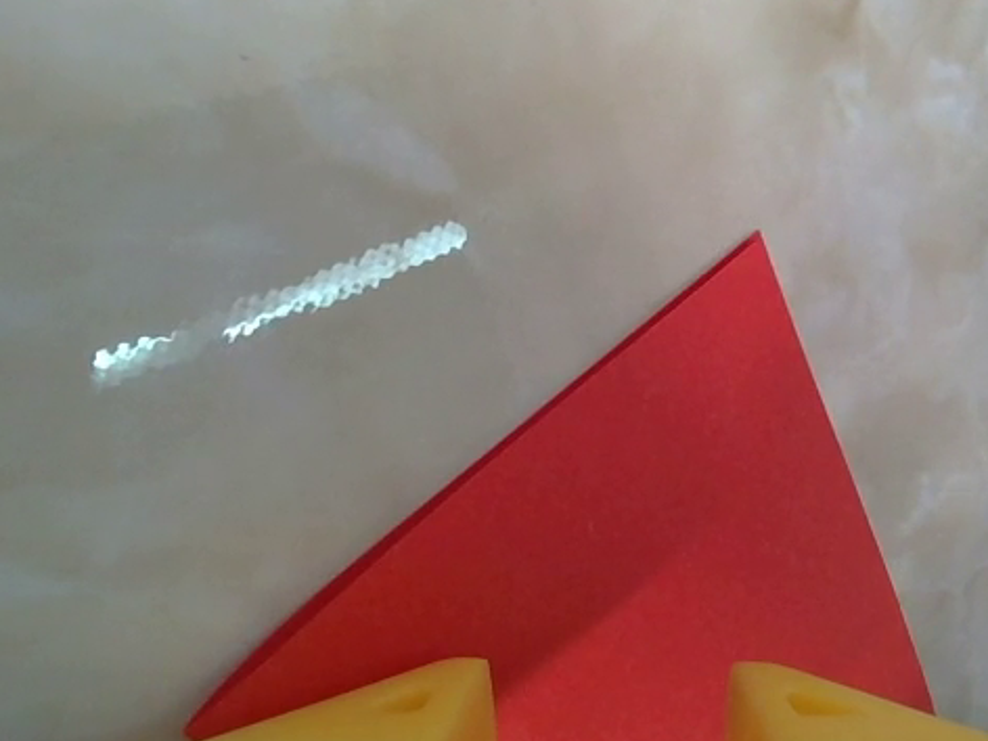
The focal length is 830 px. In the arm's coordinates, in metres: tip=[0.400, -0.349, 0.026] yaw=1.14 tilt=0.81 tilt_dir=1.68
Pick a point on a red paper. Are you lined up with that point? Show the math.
Red paper: at (664, 528)
Spot straight below the gripper: (546, 668)
Error right in the image ≈ 0.019 m
Error up in the image ≈ 0.015 m
Image right, in the arm's axes = (cos(yaw), sin(yaw)) = (cos(1.14), sin(1.14)) = (0.418, 0.909)
Image up, in the arm's axes = (-sin(yaw), cos(yaw)) = (-0.909, 0.418)
Move = error right × image right + error up × image up = 0.019 × (0.418, 0.909) + 0.015 × (-0.909, 0.418) = (-0.006, 0.024) m
New position = tip + move = (0.400, -0.349) + (-0.006, 0.024) = (0.394, -0.325) m
Length of the move = √((-0.006)² + 0.024²) = 0.025 m
Lined up (within 0.02 m)? 0.025 ≥ 0.02, so no
